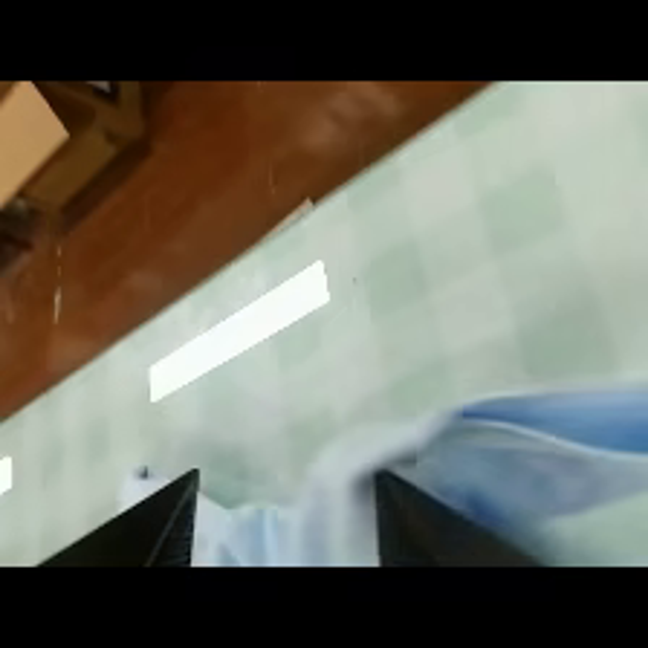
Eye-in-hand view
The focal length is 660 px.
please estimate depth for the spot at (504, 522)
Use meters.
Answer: approx. 0.310 m
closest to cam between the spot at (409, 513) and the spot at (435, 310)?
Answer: the spot at (409, 513)
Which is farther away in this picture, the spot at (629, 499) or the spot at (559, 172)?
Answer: the spot at (559, 172)
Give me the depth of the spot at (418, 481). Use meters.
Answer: approx. 0.347 m
